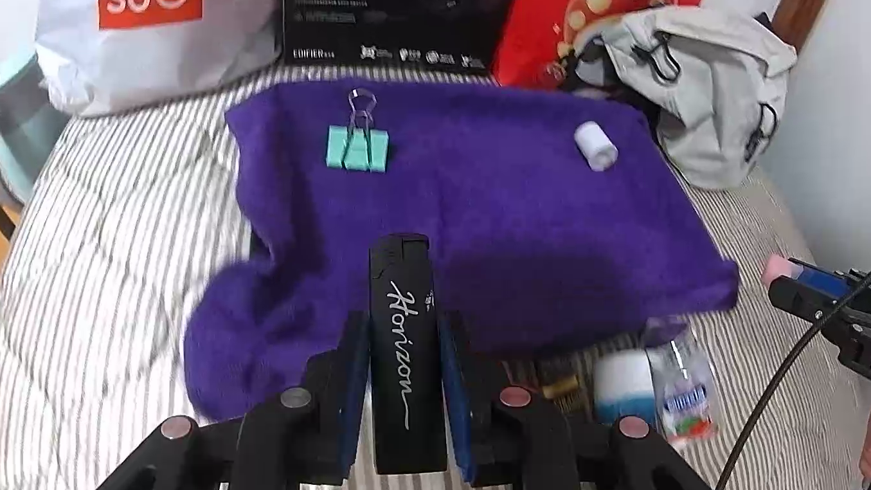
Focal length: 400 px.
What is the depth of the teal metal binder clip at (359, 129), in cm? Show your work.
Actual size ≈ 4.0 cm
Edge pixels: (330, 126), (387, 132)
Size in the image = √((387 − 330)² + (132 − 126)²) = 57 px
Depth = focal length × actual size / size in the image = 400 × 4.0 / 57 = 28.1 cm
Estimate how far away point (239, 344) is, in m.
0.155
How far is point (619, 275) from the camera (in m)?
0.252
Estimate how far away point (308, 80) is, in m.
0.282
